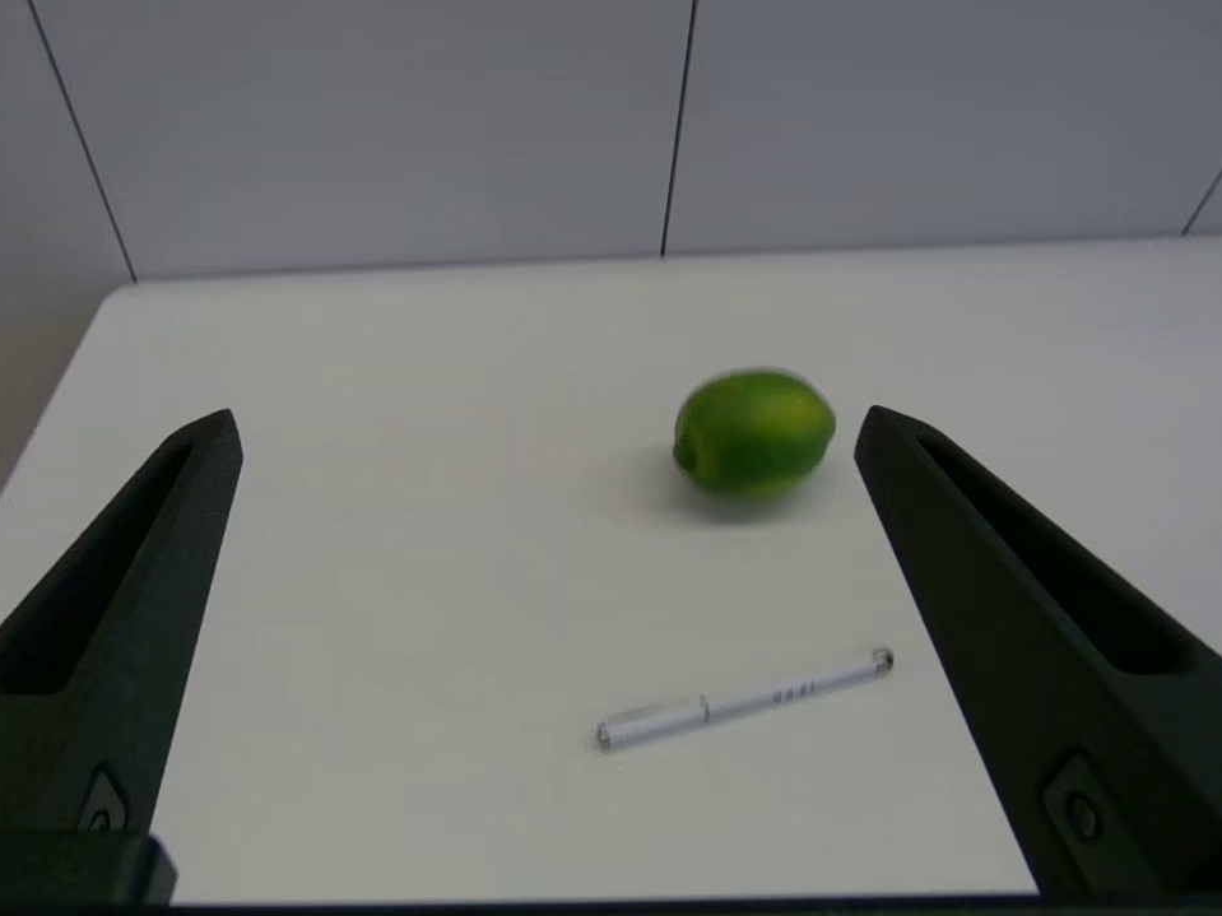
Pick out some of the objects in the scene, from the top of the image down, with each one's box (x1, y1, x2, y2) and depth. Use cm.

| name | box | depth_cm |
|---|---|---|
| green lime | [673, 369, 836, 497] | 40.4 |
| white pen | [596, 648, 893, 752] | 34.9 |

